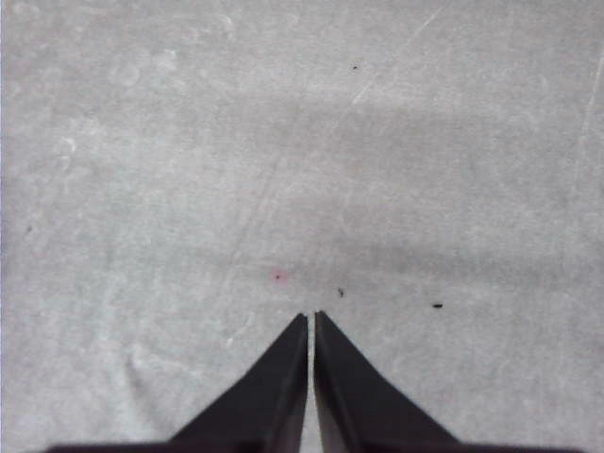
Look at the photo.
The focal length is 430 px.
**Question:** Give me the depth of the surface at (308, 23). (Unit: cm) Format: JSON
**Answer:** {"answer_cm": 28.5}

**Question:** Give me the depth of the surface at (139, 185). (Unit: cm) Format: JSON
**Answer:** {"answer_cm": 26.6}

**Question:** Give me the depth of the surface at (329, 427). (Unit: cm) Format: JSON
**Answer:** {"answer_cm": 9.1}

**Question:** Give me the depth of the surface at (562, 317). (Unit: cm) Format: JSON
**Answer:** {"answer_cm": 22.7}

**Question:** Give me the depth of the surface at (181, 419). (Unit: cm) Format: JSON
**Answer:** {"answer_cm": 23.0}

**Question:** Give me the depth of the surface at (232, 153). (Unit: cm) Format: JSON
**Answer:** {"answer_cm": 26.6}

